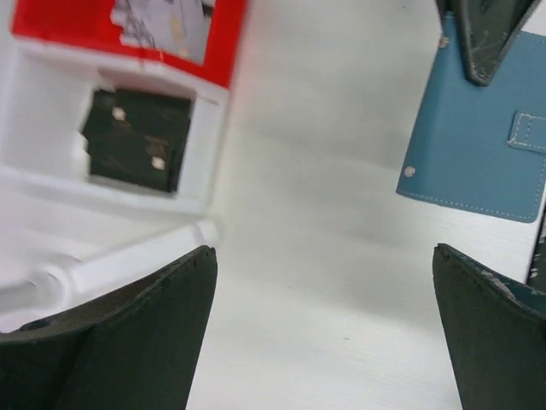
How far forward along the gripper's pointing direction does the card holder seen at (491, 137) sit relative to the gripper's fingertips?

Approximately 8.5 centimetres

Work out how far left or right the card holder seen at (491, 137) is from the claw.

9.8 centimetres right

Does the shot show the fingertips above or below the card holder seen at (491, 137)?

Below

